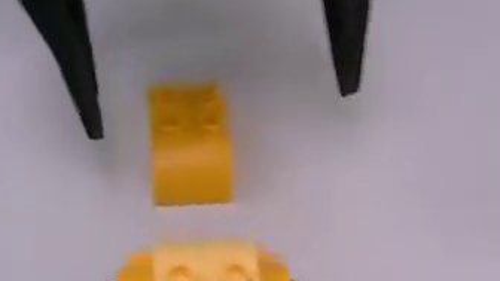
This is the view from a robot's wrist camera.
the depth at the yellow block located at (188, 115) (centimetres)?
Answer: The camera is separated from the yellow block located at (188, 115) by 23.5 cm.
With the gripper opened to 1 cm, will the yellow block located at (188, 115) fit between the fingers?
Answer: no
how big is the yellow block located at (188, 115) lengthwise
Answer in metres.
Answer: The longest visible dimension of the yellow block located at (188, 115) is 0.049 m.
